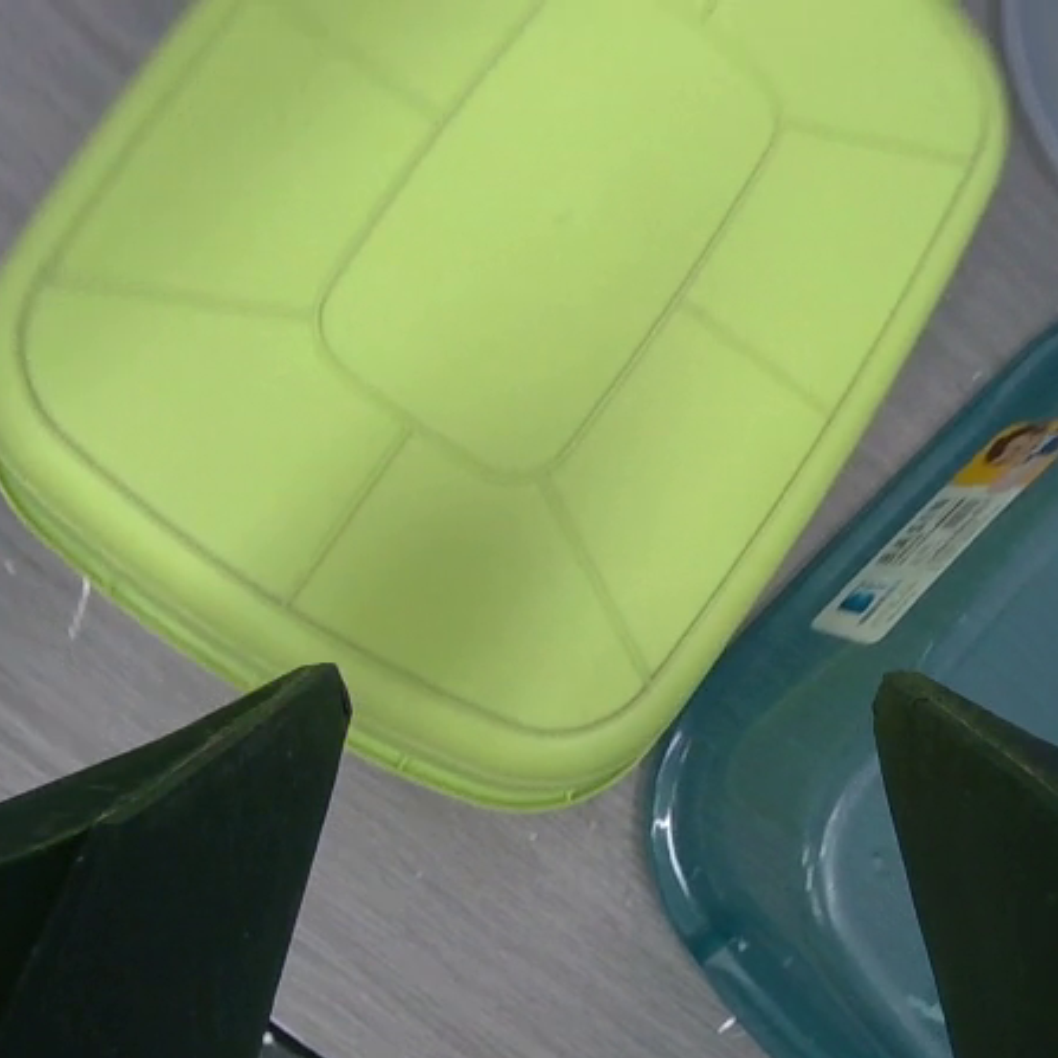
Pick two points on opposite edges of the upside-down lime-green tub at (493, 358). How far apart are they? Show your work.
Real span ≈ 23.7 cm
Edges: (152, 57), (824, 494)
Span in the image = sqrt((824 - 152)^2 + (494 - 57)^2) = 802 px
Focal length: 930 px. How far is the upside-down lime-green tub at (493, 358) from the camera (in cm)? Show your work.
Distance = focal length * real span / span in the image = 930 * 23.7 / 802 = 27.5 cm
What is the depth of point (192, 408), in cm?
25.7
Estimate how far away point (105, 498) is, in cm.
25.1
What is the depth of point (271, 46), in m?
0.266
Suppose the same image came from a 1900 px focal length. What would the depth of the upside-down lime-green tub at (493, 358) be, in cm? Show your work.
Distance = focal length * real span / span in the image = 1900 * 23.7 / 802 = 56.1 cm
